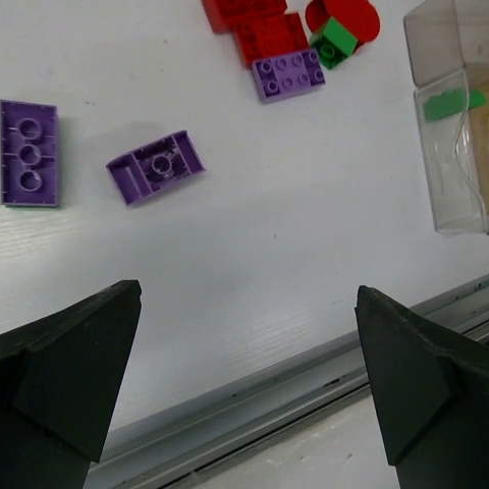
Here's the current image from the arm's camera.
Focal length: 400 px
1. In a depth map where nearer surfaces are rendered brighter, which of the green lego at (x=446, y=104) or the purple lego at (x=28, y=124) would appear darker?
the green lego
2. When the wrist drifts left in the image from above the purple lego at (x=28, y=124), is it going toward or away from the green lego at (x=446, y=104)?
away from
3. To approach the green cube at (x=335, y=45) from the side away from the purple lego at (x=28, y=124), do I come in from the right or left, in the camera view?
right
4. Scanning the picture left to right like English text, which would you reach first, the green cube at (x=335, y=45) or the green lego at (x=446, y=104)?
the green cube
